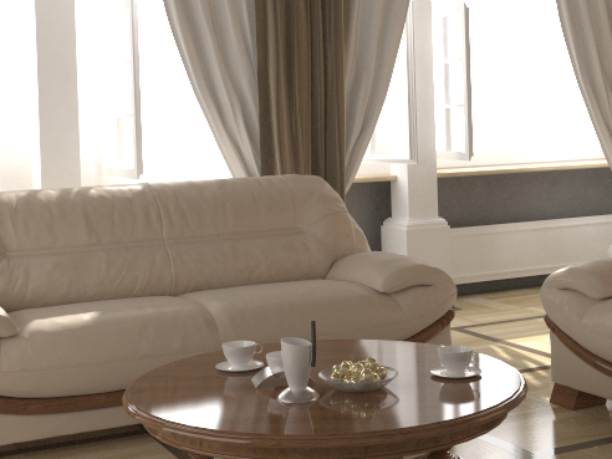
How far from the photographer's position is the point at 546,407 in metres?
4.37

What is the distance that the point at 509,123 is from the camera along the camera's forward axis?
7311 millimetres

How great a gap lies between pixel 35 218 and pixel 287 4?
1.85 meters

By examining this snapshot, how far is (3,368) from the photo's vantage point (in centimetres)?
377

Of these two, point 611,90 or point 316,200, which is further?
point 611,90

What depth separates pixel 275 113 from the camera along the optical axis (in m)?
5.49

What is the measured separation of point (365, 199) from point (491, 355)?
66.6 inches

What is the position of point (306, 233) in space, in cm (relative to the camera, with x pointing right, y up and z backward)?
(0, -1, -489)

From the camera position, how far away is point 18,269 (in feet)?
14.1

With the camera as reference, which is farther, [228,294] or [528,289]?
[528,289]

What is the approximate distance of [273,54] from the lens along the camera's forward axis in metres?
5.48

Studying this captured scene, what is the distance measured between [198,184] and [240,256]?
41cm

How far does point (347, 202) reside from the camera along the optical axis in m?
6.68

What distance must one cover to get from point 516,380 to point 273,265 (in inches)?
68.7

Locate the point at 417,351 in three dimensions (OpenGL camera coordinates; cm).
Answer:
(36, -39, -361)

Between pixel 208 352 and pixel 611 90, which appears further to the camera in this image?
pixel 611 90

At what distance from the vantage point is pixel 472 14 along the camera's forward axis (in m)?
7.09

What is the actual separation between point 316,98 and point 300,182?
0.80m

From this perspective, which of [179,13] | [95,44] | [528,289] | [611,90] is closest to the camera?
[179,13]

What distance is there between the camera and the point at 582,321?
4161 millimetres

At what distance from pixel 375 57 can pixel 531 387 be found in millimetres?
2030

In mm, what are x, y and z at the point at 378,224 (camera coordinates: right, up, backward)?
(447, 33, -6782)

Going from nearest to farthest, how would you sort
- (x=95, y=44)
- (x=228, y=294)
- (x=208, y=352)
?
1. (x=208, y=352)
2. (x=228, y=294)
3. (x=95, y=44)
